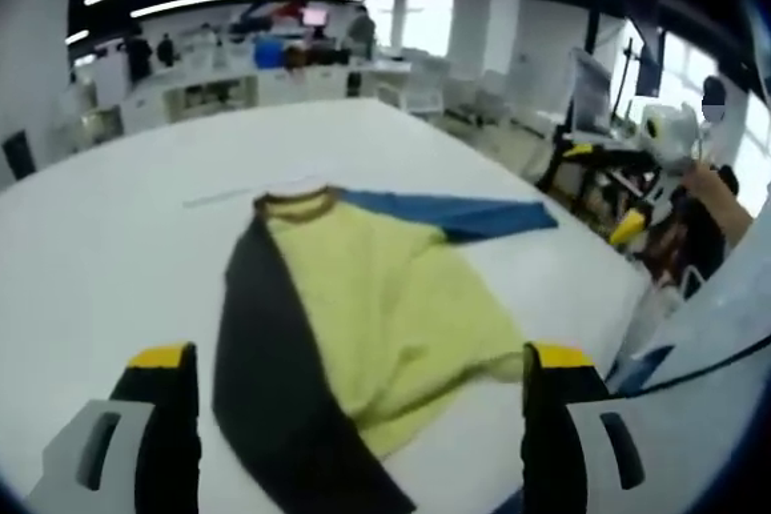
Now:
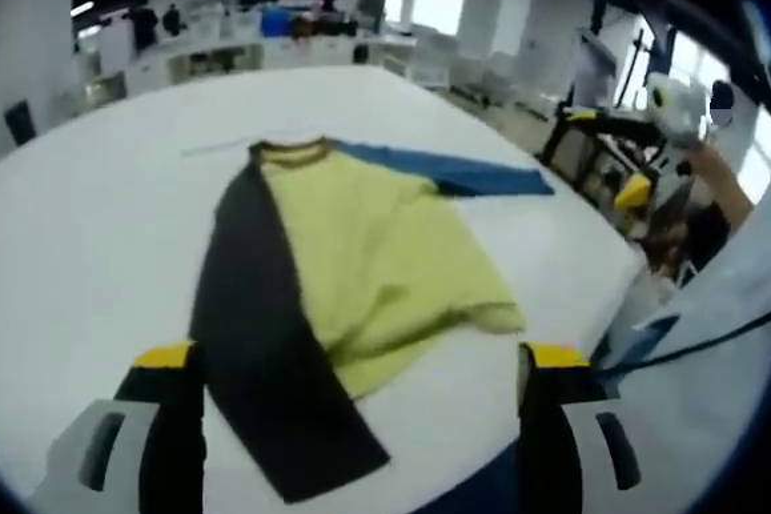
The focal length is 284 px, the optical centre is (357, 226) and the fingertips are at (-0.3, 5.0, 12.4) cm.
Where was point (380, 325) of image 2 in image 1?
[403, 385]
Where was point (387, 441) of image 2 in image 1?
[412, 493]
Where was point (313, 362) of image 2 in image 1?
[339, 430]
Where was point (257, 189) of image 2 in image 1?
[265, 248]
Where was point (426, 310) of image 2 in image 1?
[447, 367]
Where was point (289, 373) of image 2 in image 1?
[318, 442]
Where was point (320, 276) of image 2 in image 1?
[338, 342]
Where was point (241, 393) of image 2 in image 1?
[269, 459]
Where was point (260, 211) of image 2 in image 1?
[270, 272]
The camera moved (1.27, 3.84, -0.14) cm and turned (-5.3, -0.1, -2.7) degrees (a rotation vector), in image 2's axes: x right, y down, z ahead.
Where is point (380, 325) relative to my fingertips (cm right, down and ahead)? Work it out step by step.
Match in image 1: (403, 385)
Lens distortion: too large to triangulate
Depth ≈ 23.1 cm
Right of the camera ≈ 1.9 cm
Down from the camera ≈ 8.4 cm
Offset = (right, down, depth) - fingertips = (1.9, 8.4, 23.1) - (-0.3, 5.0, 12.4) = (2.2, 3.4, 10.7) cm
If I closed now, would that point be between the fingertips? no
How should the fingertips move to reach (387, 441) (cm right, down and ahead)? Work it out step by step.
Match in image 1: (412, 493)
Lens distortion: too large to triangulate
Depth ≈ 17.0 cm
Right of the camera ≈ 2.2 cm
Down from the camera ≈ 16.4 cm
Offset = (right, down, depth) - fingertips = (2.2, 16.4, 17.0) - (-0.3, 5.0, 12.4) = (2.5, 11.4, 4.6) cm
If I closed now, would that point be between the fingertips? no
